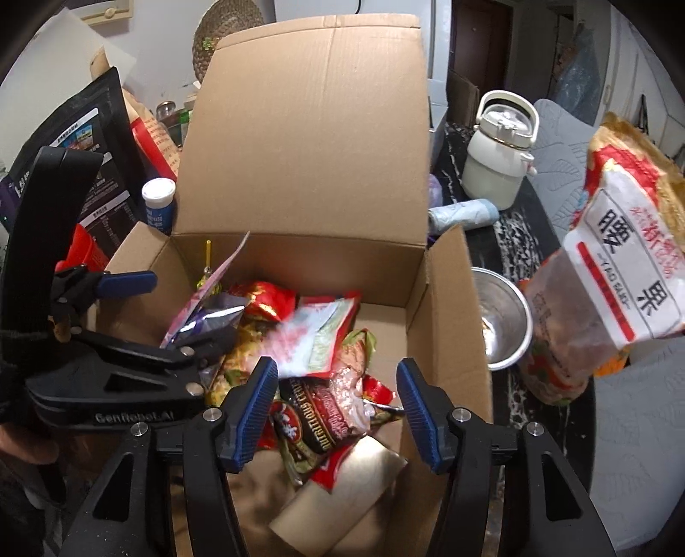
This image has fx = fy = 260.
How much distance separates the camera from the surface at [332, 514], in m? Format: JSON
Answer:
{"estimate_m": 0.127}
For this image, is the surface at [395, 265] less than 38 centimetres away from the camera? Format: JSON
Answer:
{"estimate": true}
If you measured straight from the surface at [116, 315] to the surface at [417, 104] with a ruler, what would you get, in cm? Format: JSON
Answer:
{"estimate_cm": 30.0}
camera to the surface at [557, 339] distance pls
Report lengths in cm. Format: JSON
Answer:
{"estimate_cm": 14.9}
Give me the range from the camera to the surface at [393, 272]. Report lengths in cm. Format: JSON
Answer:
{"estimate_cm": 21.7}
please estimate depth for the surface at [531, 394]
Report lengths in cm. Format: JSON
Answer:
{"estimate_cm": 19.6}
